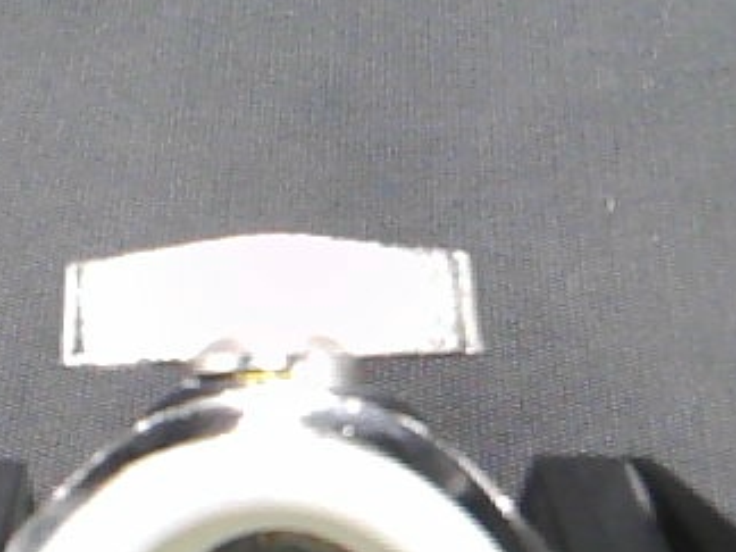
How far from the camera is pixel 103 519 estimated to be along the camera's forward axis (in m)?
0.085

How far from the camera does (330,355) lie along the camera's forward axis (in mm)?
128

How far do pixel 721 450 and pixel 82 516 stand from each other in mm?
286

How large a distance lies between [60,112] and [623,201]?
194mm

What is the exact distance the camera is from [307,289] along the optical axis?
0.465ft

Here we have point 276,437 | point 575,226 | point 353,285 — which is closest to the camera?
point 276,437

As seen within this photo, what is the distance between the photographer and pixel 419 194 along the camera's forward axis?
0.384m

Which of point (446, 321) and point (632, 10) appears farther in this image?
point (632, 10)

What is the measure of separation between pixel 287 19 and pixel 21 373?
16.6 centimetres

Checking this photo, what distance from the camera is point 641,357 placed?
14.05 inches

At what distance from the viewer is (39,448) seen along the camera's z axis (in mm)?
332

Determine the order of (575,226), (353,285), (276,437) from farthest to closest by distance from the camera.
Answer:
(575,226) → (353,285) → (276,437)

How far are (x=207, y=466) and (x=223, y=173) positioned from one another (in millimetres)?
307

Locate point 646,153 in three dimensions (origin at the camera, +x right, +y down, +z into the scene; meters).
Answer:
(0.094, -0.042, 0.392)

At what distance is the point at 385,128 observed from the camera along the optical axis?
0.399 meters

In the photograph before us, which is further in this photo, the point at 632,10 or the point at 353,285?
the point at 632,10

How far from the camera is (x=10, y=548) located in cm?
9.2

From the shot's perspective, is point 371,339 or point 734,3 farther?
point 734,3

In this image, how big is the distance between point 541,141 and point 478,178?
2.7 centimetres

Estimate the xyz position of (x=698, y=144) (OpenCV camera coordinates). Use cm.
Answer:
(11.2, -4.5, 39.4)

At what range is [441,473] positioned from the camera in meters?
0.091

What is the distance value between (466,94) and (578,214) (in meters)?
0.061

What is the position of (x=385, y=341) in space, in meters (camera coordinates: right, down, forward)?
(0.002, 0.008, 0.145)
